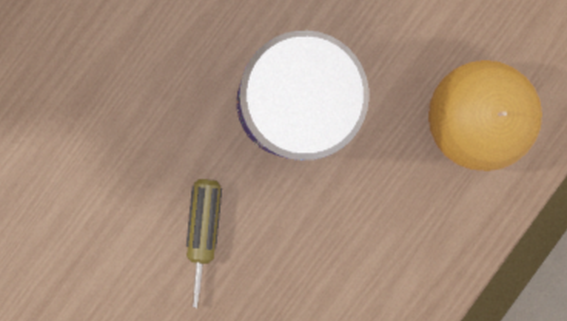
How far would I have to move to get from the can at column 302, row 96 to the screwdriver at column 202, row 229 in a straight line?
13.6 centimetres.
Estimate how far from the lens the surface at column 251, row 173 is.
63.2 centimetres.
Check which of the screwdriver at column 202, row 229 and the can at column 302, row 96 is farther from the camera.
The screwdriver.
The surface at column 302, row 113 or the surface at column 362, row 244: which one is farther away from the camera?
The surface at column 362, row 244.
